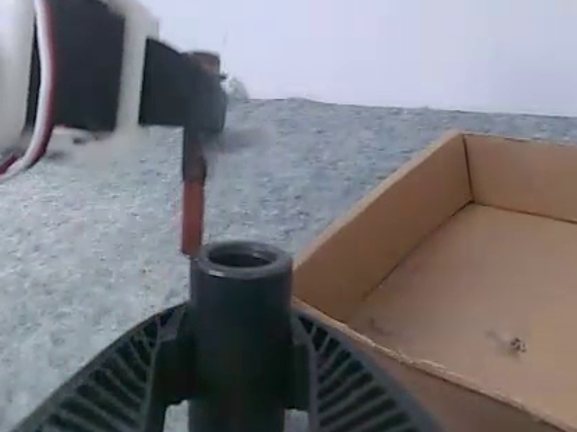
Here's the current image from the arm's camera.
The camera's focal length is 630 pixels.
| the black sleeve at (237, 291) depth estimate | 11.1 cm |
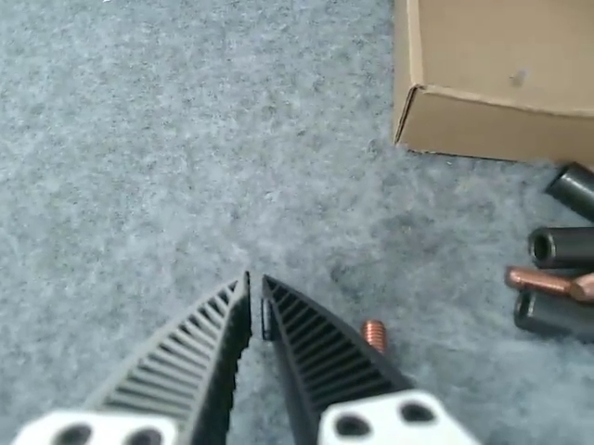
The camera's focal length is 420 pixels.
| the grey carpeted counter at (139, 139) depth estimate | 19.9 cm |
